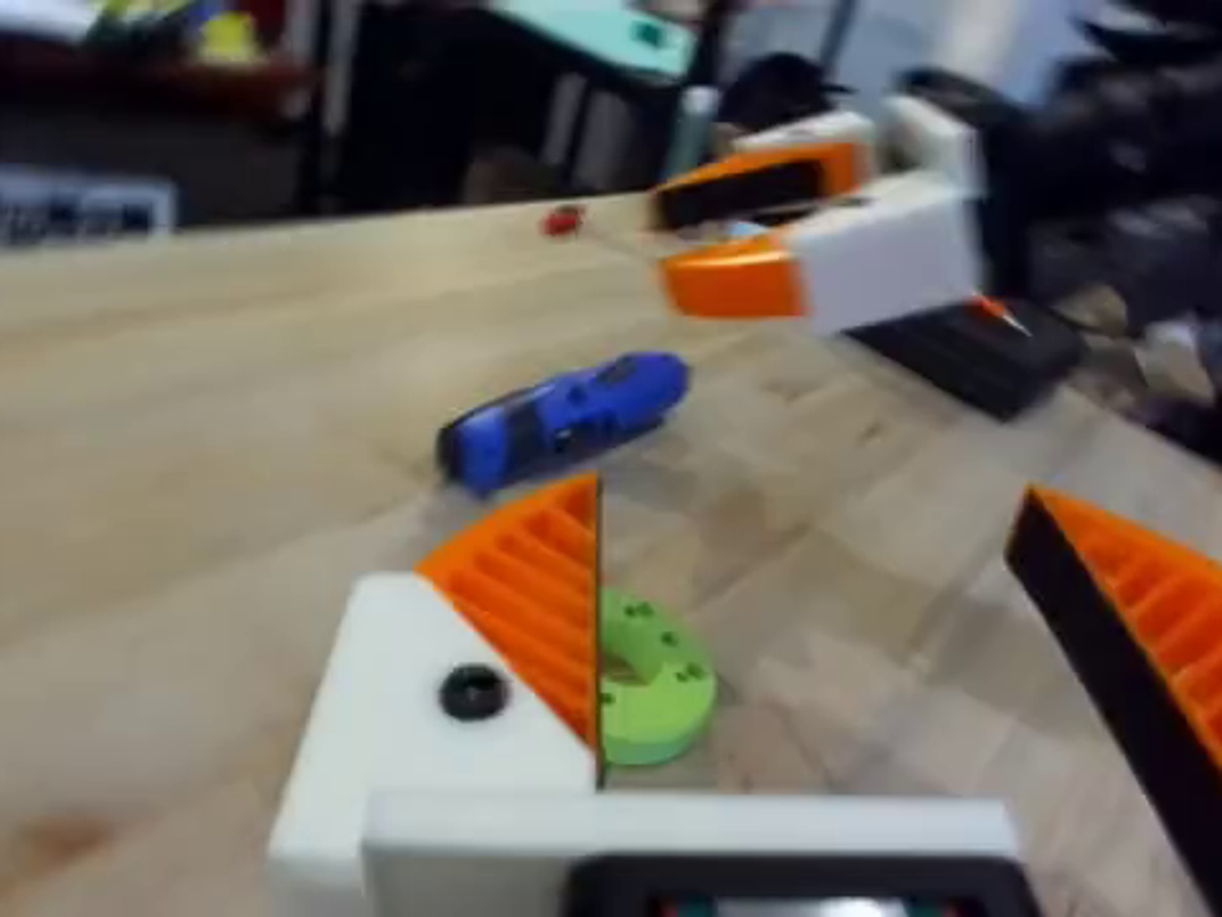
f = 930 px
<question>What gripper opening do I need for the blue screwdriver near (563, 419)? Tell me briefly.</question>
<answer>2.0 inches or so.</answer>
